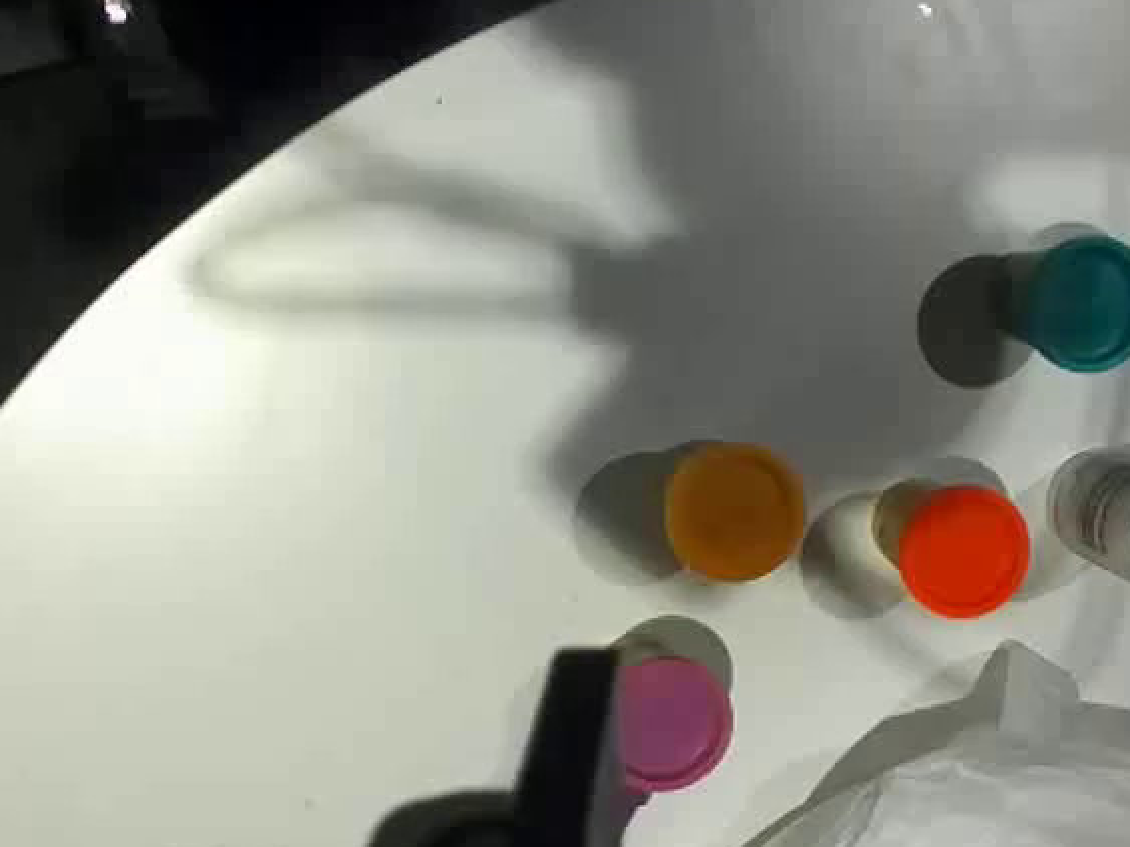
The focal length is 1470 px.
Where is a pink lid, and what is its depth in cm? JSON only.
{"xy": [671, 703], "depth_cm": 53.0}
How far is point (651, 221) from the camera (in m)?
0.550
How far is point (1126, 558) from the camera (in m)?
0.575
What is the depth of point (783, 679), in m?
0.602
